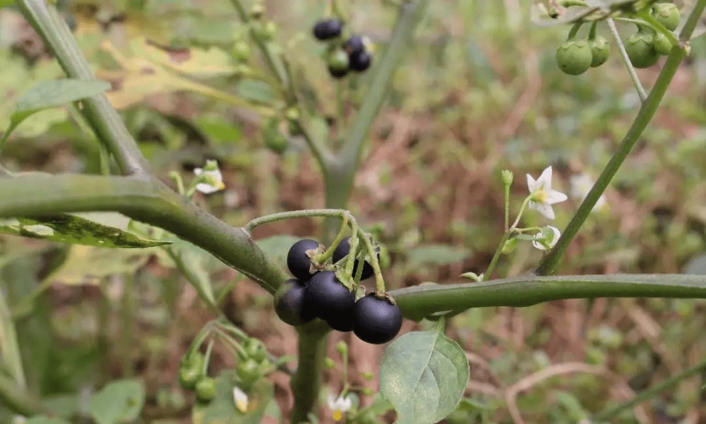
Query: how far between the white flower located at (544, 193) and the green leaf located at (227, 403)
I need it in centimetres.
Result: 8.0
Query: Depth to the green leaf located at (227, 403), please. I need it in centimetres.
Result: 22.2
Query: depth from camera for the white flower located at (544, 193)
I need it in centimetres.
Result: 20.4
